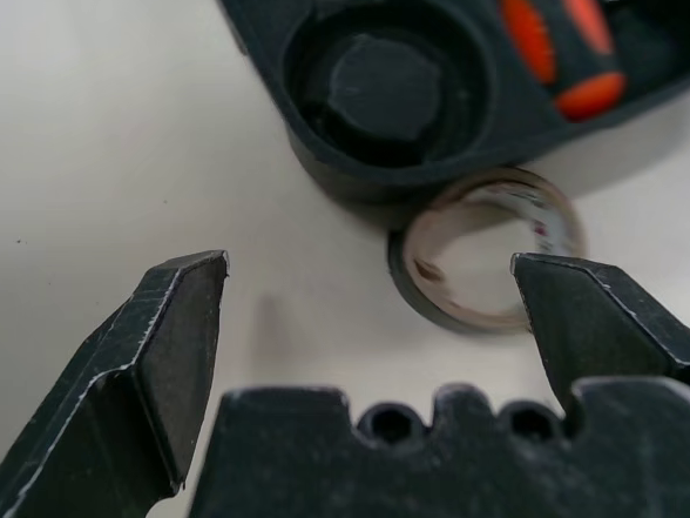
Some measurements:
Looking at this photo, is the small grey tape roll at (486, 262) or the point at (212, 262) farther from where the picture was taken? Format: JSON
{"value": "small grey tape roll at (486, 262)"}
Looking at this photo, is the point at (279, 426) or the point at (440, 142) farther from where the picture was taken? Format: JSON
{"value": "point at (440, 142)"}
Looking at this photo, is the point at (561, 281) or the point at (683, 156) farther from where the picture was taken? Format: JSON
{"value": "point at (683, 156)"}
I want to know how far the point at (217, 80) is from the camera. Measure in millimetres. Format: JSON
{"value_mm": 137}
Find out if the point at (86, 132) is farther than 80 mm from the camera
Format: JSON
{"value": true}
